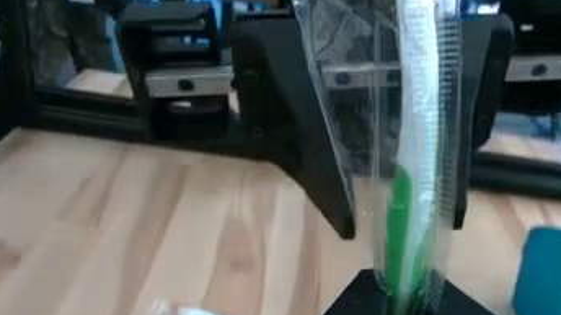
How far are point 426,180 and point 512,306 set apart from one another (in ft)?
1.239

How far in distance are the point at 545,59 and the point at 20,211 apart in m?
0.421

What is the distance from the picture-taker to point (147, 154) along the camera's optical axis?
0.580 m

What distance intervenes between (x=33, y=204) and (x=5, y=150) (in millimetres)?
105

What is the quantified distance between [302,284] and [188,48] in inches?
9.96

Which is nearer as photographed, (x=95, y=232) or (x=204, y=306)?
(x=204, y=306)

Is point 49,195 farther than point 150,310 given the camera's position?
Yes

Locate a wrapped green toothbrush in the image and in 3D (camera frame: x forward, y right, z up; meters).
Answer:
(406,162), at (0.095, 0.023, -0.001)

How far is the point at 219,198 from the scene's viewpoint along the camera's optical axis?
20.48 inches

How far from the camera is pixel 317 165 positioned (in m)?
0.166

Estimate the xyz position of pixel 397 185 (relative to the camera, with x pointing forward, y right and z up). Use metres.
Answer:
(0.096, 0.021, -0.005)

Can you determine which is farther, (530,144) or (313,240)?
(530,144)

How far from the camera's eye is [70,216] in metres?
0.468

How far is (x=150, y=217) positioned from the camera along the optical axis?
478 millimetres

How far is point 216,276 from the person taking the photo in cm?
41.7

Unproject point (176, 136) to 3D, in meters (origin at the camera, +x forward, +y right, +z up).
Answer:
(0.234, -0.042, 0.008)

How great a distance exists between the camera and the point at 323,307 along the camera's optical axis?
396mm

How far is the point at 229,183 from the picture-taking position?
21.43 inches
